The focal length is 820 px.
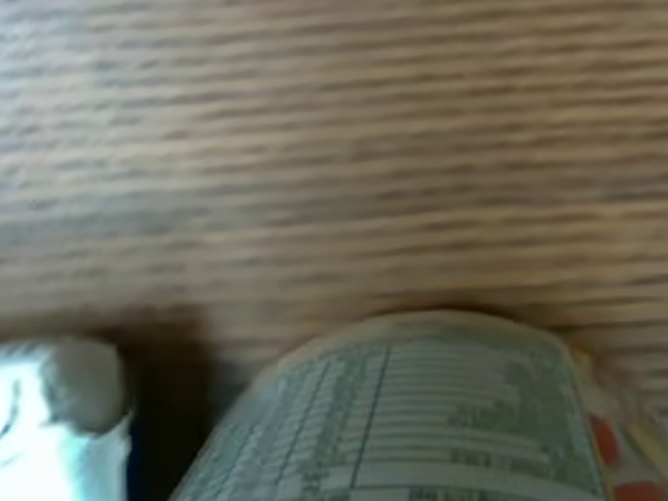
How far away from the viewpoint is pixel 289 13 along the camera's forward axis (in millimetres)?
103

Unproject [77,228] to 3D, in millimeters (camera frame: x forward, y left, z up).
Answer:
(115, 34, 3)

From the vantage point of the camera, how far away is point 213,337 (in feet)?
0.38

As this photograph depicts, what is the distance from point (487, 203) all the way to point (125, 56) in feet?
0.16

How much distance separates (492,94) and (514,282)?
24 mm

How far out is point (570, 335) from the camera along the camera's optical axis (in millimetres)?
106

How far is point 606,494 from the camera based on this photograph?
0.242ft

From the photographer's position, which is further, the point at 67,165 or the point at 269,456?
the point at 67,165

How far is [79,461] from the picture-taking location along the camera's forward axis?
0.10 metres

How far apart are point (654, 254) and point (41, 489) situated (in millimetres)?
81

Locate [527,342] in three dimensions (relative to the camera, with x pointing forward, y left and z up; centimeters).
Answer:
(10.1, -2.4, -1.2)

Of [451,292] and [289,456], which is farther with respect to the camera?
[451,292]

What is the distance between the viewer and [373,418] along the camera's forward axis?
0.271 ft

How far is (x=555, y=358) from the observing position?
0.10 meters

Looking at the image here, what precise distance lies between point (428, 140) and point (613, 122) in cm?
2.3

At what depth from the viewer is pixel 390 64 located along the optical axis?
0.10m

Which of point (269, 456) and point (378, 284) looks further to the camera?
point (378, 284)

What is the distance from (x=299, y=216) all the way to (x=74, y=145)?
1.20 inches

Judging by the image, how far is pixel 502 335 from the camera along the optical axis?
101 millimetres

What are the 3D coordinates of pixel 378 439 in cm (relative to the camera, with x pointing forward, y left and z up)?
(7.9, -0.4, -1.8)

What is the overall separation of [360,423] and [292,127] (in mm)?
41
